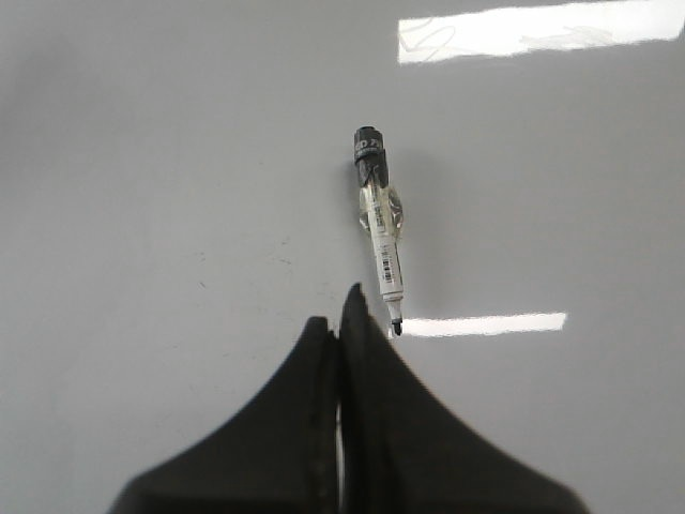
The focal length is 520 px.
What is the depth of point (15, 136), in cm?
38.2
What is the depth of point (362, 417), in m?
0.084
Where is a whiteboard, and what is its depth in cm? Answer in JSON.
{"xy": [162, 161], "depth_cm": 37.3}
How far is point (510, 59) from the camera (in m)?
0.381
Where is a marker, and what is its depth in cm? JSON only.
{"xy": [380, 229], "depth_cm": 33.2}
